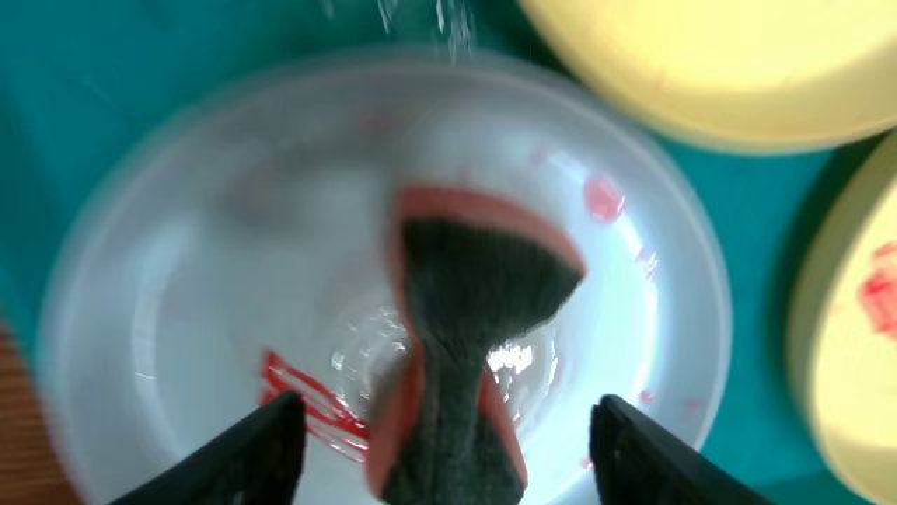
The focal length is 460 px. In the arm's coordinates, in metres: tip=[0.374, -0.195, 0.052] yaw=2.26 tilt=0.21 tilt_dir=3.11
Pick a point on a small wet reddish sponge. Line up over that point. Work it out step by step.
Small wet reddish sponge: pixel (487, 265)
Where the gripper would land: (432, 349)
Gap right in the image ≈ 0.013 m
Gap up in the image ≈ 0.023 m
Image right, in the arm's axes = (cos(yaw), sin(yaw)) = (cos(2.26), sin(2.26)) = (-0.636, 0.772)
Image up, in the arm's axes = (-sin(yaw), cos(yaw)) = (-0.772, -0.636)
Move = gap right × image right + gap up × image up = 0.013 × (-0.636, 0.772) + 0.023 × (-0.772, -0.636) = (-0.026, -0.005) m
New position = tip + move = (0.374, -0.195) + (-0.026, -0.005) = (0.348, -0.200) m
Distance to move = √((-0.026)² + (-0.005)²) = 0.026 m
Lined up before moving (within 0.02 m)? 0.026 ≥ 0.02, so no
